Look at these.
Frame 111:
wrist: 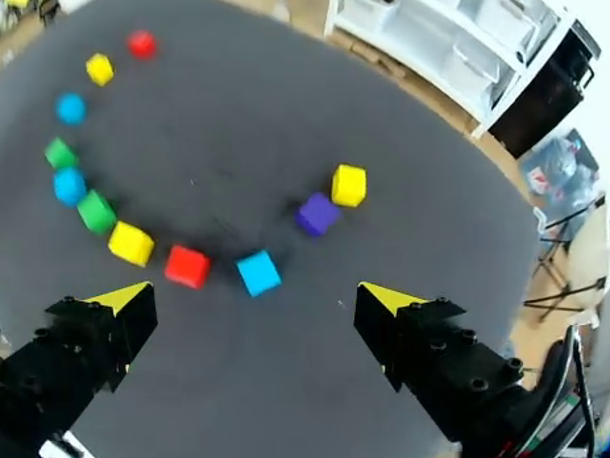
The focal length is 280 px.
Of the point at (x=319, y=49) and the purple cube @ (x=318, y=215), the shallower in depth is the purple cube @ (x=318, y=215).
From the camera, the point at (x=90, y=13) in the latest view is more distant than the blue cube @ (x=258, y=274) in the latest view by 11.4cm.
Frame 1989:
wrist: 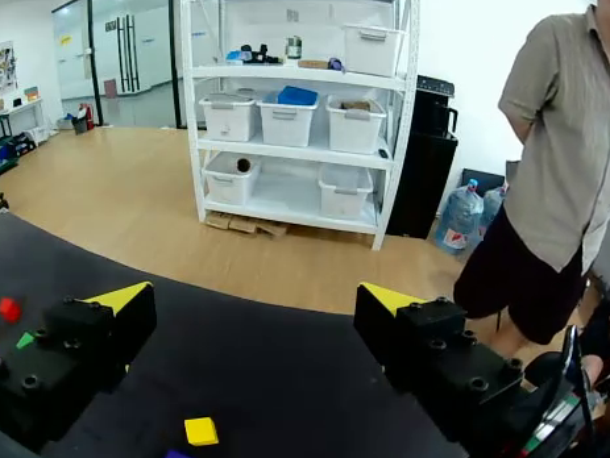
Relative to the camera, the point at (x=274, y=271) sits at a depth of 146.8cm.
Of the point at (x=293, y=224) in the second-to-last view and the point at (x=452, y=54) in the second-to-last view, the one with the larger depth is the point at (x=452, y=54) in the second-to-last view.
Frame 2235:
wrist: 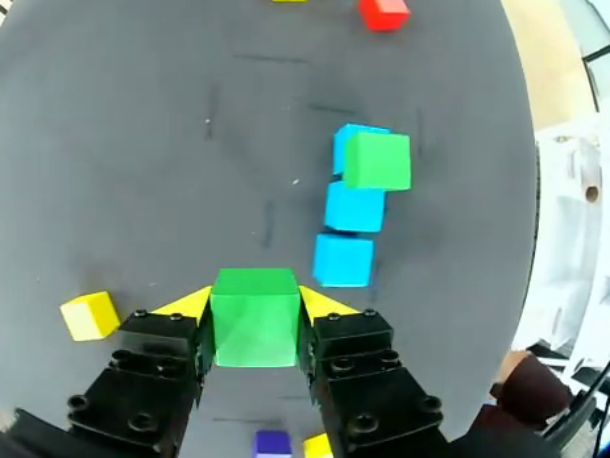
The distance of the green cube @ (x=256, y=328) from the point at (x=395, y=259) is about 14.6cm.
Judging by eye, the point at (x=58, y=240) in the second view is 44.6cm from the camera.
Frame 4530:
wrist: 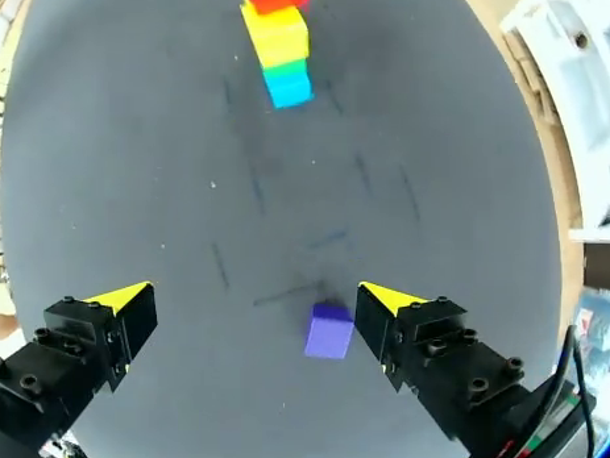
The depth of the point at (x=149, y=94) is 21.1cm.
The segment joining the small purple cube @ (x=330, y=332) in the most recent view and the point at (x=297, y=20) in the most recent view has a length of 19.7cm.
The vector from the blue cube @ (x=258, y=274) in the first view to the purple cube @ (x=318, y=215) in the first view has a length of 8.1cm.
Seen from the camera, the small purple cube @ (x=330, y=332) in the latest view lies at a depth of 18.5cm.
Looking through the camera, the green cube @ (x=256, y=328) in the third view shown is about 9.2cm away.
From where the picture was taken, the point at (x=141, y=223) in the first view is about 27.0cm away.
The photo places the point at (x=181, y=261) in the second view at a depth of 144.9cm.
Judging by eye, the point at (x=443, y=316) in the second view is 7.5cm from the camera.
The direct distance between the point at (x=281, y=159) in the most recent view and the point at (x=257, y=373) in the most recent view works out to 18.3cm.
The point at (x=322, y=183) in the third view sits 19.3cm from the camera.
